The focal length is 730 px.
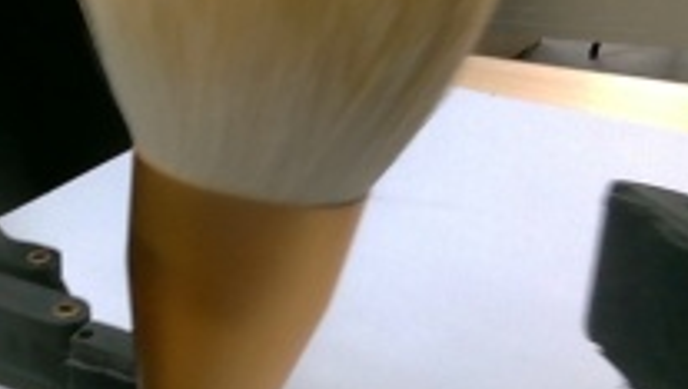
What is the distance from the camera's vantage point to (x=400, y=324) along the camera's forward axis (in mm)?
323

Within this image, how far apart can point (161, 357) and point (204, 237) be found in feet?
0.056

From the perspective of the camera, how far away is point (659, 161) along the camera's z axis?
405 mm

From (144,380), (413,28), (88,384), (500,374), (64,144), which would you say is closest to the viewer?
(413,28)

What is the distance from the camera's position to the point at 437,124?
0.480 meters

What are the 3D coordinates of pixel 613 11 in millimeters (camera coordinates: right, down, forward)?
(536, -375, 1571)

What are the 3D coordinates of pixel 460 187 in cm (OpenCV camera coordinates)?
(6.0, -0.4, 41.0)

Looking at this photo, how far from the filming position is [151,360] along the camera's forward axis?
3.12 inches

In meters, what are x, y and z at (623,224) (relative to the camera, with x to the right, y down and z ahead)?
(0.038, 0.004, 0.110)

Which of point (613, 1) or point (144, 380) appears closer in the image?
point (144, 380)

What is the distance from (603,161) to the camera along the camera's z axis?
41.3 cm

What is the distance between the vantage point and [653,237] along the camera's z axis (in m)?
0.105

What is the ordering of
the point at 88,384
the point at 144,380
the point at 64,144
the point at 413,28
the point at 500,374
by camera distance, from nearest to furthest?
the point at 413,28, the point at 144,380, the point at 88,384, the point at 500,374, the point at 64,144

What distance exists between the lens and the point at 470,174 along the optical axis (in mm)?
422

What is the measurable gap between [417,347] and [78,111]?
1209mm

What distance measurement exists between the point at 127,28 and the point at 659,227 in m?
0.076

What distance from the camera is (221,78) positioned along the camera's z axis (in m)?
0.061

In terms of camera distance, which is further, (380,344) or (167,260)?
(380,344)

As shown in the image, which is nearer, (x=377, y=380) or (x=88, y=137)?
(x=377, y=380)

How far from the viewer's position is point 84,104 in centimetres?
136.5

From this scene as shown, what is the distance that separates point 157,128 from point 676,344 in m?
0.074

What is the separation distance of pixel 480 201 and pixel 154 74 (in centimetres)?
34.4
